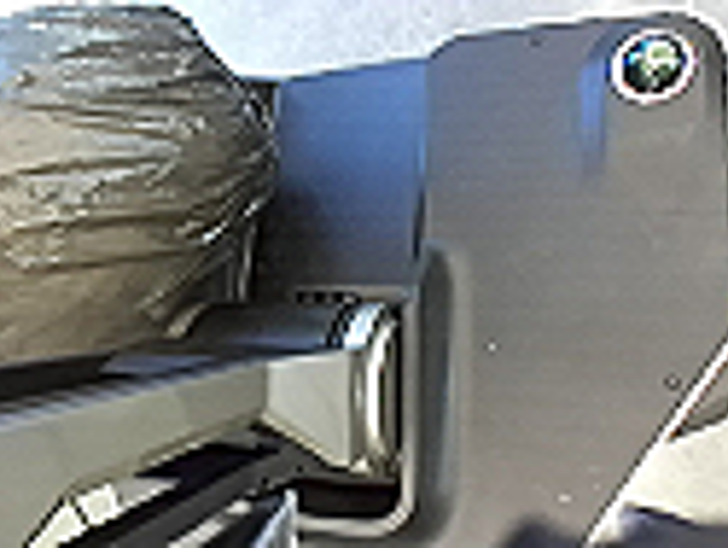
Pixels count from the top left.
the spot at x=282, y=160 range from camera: 20.2 in.
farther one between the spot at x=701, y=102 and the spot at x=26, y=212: The spot at x=701, y=102.
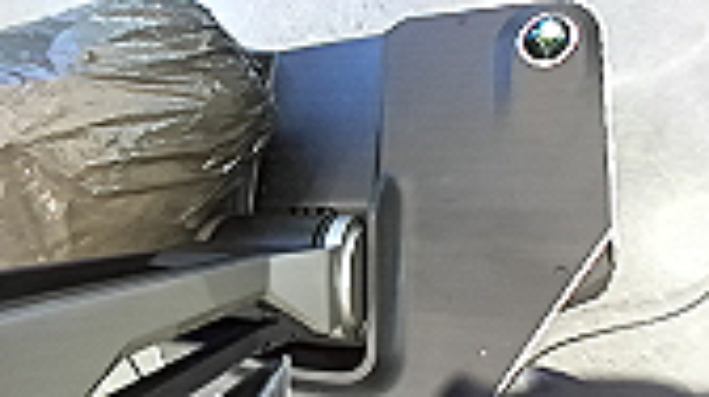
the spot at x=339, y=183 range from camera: 18.0 in.
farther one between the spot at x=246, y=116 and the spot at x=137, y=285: The spot at x=246, y=116.
